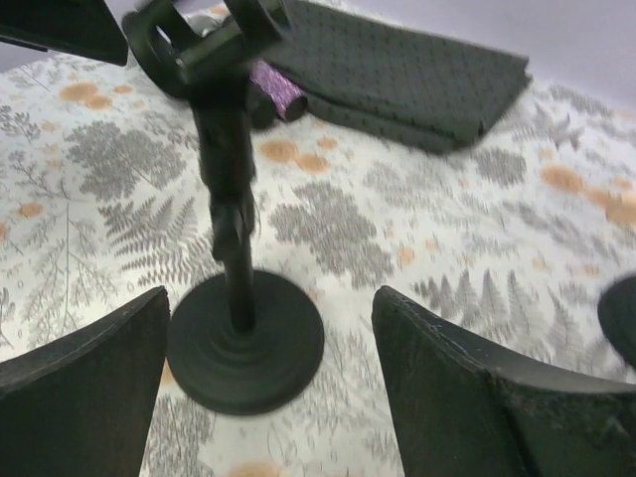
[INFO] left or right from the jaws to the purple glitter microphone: right
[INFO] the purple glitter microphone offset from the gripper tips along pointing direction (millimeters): 344
